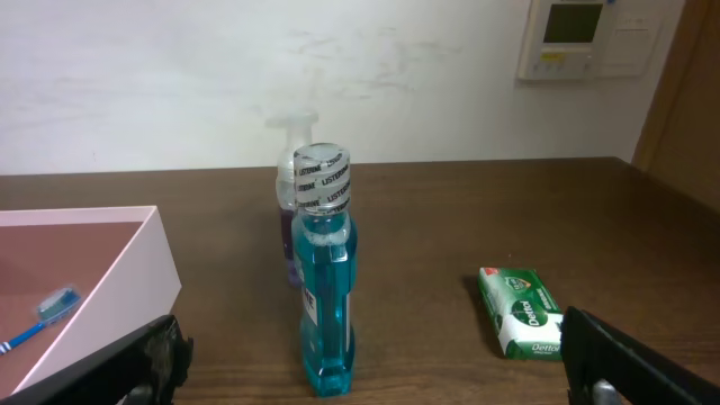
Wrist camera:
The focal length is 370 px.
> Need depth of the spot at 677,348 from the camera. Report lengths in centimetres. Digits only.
30.2
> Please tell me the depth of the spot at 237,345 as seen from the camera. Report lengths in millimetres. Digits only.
298
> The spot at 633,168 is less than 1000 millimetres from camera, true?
yes
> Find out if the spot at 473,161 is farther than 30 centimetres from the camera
yes
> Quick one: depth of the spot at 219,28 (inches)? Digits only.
20.5
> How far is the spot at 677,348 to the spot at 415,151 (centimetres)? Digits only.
43.6
